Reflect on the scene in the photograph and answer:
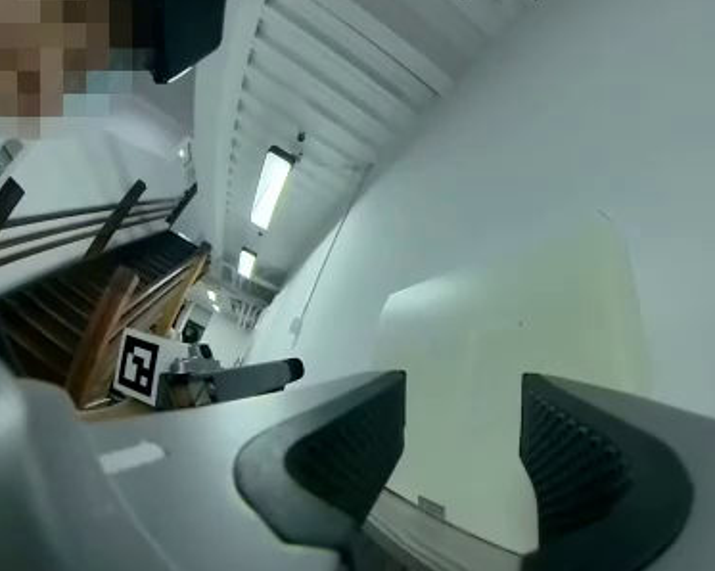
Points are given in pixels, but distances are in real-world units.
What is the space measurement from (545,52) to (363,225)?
102.5 cm

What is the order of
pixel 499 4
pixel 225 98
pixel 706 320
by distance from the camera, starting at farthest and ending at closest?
pixel 225 98, pixel 499 4, pixel 706 320

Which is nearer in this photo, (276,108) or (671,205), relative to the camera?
(671,205)

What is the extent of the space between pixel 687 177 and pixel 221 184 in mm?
3467

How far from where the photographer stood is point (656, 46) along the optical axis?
18.2cm

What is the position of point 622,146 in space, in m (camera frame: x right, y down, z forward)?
(0.316, -0.168, 0.228)

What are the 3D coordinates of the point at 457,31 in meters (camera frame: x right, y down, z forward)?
(0.385, -1.210, 1.008)

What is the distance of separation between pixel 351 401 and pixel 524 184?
17.89 inches

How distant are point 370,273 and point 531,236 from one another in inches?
24.95

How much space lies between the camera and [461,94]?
958 millimetres

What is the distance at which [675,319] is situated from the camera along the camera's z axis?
0.465 feet

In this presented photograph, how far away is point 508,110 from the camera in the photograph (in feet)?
1.79

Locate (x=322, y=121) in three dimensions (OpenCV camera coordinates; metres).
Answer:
(-0.304, -1.133, 1.926)

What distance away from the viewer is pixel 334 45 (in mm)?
1363

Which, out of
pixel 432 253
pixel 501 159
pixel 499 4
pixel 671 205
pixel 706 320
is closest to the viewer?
pixel 706 320

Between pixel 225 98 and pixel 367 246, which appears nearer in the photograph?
pixel 367 246

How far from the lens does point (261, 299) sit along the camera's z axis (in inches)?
241.49

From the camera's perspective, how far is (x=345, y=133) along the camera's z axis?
1.94 metres

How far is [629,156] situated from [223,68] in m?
2.11

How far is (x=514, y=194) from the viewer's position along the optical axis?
0.41 meters

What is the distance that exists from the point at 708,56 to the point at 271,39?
6.805 feet

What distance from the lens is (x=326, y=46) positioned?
1.39 meters

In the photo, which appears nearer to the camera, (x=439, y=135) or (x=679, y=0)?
(x=679, y=0)
